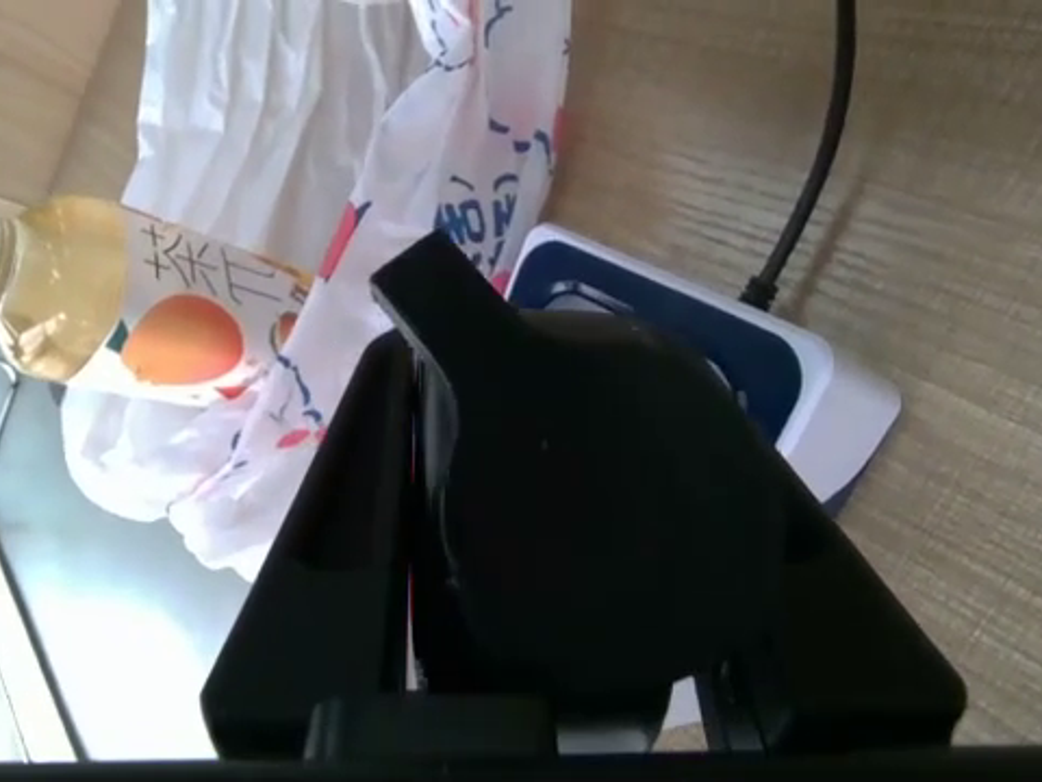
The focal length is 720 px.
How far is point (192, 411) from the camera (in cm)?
28.9
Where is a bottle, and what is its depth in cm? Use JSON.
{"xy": [135, 311], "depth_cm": 24.5}
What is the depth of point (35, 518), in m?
2.27
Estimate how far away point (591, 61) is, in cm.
28.5
